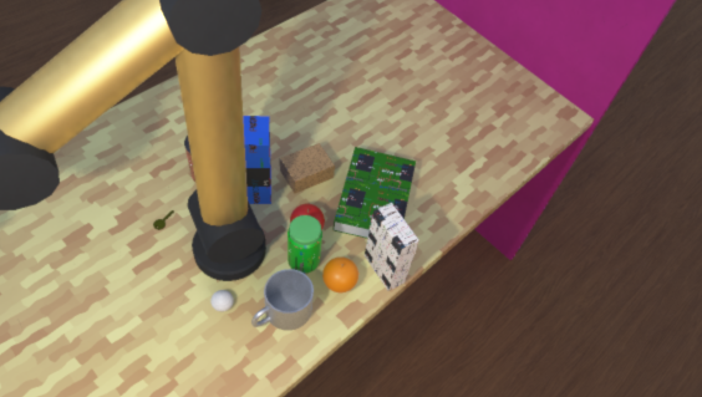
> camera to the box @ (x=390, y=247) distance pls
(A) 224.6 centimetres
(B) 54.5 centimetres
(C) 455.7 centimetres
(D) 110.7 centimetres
(D) 110.7 centimetres
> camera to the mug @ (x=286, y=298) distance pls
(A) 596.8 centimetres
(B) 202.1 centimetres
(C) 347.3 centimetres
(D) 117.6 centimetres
(D) 117.6 centimetres
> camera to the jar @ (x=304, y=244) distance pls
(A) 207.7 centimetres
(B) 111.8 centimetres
(B) 111.8 centimetres
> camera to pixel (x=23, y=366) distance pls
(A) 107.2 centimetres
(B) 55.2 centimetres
(A) 107.2 centimetres
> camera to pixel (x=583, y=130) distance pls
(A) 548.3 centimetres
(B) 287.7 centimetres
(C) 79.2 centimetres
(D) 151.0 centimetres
(D) 151.0 centimetres
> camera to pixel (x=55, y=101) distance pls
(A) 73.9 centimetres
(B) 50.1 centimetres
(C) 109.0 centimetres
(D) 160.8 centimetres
(A) 73.9 centimetres
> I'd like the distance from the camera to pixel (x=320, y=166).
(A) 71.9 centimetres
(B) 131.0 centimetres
(B) 131.0 centimetres
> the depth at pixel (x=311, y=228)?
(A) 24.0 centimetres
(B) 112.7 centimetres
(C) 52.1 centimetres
(B) 112.7 centimetres
